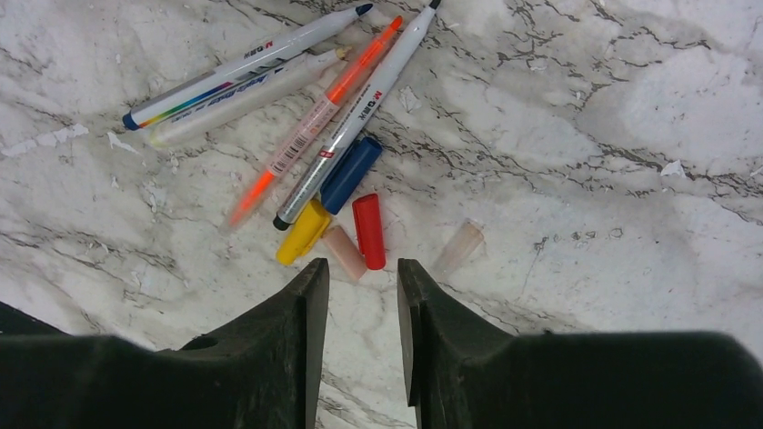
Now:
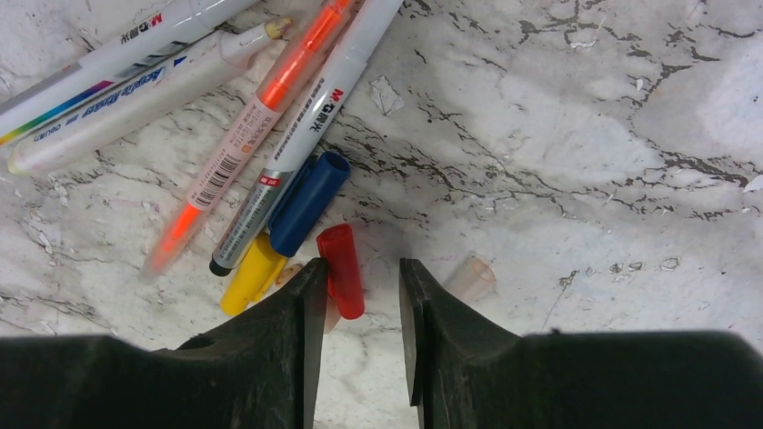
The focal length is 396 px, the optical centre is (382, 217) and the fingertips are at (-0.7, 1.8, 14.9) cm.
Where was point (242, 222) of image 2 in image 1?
[303, 185]
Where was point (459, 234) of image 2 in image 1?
[458, 203]
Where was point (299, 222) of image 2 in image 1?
[342, 189]
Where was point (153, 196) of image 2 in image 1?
[239, 168]
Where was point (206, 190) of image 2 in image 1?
[281, 160]
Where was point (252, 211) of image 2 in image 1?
[311, 176]
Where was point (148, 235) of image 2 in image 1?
[229, 199]
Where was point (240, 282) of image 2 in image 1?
[294, 235]
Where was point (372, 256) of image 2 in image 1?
[393, 221]
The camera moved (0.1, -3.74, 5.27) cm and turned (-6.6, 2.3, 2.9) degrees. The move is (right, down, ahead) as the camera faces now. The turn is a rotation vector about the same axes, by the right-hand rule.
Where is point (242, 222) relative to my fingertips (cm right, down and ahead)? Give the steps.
Same point in image 1: (303, 185)
Lens distortion: small
Without the rotation = (303, 185) rotated by (6.6, -2.3, -2.9) degrees = (282, 143)
Disparity in y = 143 - 222 = -79 px
Pixels from centre = 143 - 217 = -74 px
Depth = (focal length * move down - pixels from centre * move ahead) / disparity = (396 * (-3.74) - (-74) * 5.27) / (-79) = (-1481.04 - (-389.98)) / (-79) = -1091.06 / (-79) = 13.8 cm
Right of the camera = (x - centre x) * depth / focal length = (242 - 382) * 13.8 / 396 = -4.9 cm
Down from the camera = (y - centre y) * depth / focal length = (222 - 217) * 13.8 / 396 = 0.2 cm
From the fingertips = (right, down, depth) - fingertips = (-4.9, 0.2, 13.8) - (-0.7, 1.8, 14.9) = (-4.2, -1.6, -1.1) cm
Would closing now pinch that exact spot? no
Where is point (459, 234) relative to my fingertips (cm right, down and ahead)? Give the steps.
Same point in image 1: (458, 203)
Lens distortion: small
Without the rotation = (458, 203) rotated by (6.6, -2.3, -2.9) degrees = (440, 154)
Disparity in y = 154 - 234 = -80 px
Pixels from centre = 154 - 217 = -63 px
Depth = (focal length * move down - pixels from centre * move ahead) / disparity = (396 * (-3.74) - (-63) * 5.27) / (-80) = (-1481.04 - (-332.01)) / (-80) = -1149.03 / (-80) = 14.4 cm
Right of the camera = (x - centre x) * depth / focal length = (459 - 382) * 14.4 / 396 = 2.8 cm
Down from the camera = (y - centre y) * depth / focal length = (234 - 217) * 14.4 / 396 = 0.6 cm
From the fingertips = (right, down, depth) - fingertips = (2.8, 0.6, 14.4) - (-0.7, 1.8, 14.9) = (3.5, -1.2, -0.5) cm
Would closing now pinch that exact spot? maybe
